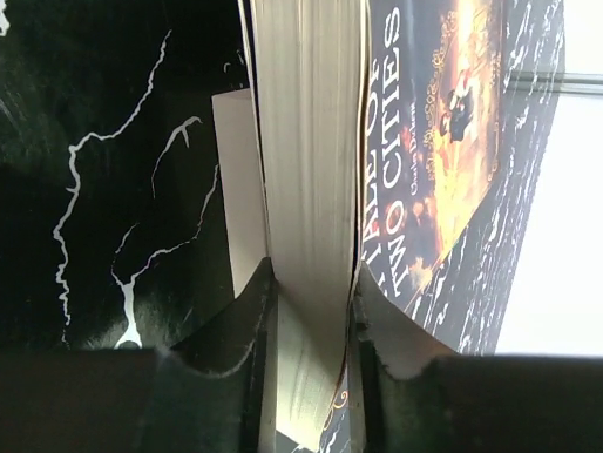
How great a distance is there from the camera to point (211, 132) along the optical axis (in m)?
0.145

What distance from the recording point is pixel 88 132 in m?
0.113

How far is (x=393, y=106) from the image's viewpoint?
0.143 metres

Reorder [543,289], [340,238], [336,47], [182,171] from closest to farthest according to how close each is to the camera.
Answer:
[336,47] < [340,238] < [182,171] < [543,289]

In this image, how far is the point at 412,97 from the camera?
15.5cm

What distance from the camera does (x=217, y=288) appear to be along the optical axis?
0.534ft

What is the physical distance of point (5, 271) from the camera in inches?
4.12

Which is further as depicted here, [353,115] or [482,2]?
[482,2]

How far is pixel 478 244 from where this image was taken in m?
0.480

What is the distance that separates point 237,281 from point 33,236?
72 millimetres

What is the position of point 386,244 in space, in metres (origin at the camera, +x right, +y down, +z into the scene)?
(0.030, 0.006, 0.162)

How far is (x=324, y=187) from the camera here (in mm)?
111

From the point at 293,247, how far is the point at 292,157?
0.080 ft

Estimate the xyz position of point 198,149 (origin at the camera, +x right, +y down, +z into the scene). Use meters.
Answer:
(-0.031, -0.024, 0.142)

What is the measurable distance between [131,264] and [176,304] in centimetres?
2.4

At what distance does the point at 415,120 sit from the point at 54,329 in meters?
0.129

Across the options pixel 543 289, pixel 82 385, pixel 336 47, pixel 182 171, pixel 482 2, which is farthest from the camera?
pixel 543 289

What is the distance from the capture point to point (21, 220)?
0.105 meters

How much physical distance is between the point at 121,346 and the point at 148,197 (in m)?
0.044

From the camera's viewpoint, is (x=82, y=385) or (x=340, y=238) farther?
(x=340, y=238)

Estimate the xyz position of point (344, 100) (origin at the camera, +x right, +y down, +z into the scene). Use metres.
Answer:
(0.010, -0.028, 0.100)

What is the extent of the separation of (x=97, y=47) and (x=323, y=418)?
124mm

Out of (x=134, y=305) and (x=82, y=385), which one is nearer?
(x=82, y=385)
